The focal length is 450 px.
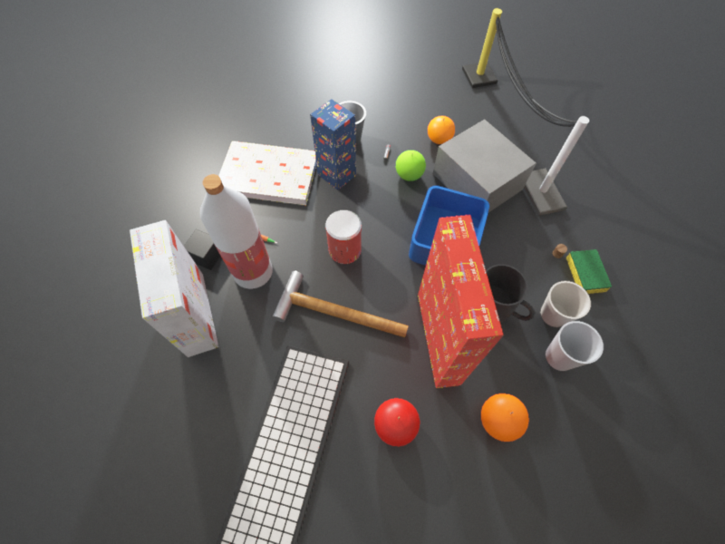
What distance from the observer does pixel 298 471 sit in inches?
31.34

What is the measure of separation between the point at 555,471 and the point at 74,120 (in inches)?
55.90

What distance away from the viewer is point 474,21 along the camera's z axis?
55.58 inches

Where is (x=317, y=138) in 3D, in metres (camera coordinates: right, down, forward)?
(-0.100, -0.298, 0.996)

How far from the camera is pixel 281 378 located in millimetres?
869

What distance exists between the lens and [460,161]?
101.9 centimetres

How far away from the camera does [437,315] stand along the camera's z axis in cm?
80.0

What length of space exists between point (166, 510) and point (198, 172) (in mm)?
752

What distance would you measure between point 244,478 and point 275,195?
612 mm

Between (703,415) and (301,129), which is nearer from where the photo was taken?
(703,415)

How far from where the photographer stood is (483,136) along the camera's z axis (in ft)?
3.461

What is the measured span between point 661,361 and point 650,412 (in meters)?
0.113

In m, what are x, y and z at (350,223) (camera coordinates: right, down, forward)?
(-0.025, -0.100, 0.925)

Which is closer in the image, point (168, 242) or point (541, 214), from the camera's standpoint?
point (168, 242)

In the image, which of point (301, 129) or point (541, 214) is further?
point (301, 129)

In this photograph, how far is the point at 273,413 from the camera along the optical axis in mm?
838

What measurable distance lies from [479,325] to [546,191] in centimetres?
59.7

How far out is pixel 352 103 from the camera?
1.118m

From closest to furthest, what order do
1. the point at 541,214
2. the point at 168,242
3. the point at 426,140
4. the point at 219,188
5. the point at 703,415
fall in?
the point at 219,188, the point at 168,242, the point at 703,415, the point at 541,214, the point at 426,140

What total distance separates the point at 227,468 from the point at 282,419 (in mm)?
127

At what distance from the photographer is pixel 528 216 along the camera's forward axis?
1069 mm

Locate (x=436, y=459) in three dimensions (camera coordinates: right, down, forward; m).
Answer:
(0.135, 0.343, 0.819)

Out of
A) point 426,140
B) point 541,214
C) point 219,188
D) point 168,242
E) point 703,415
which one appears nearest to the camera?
point 219,188
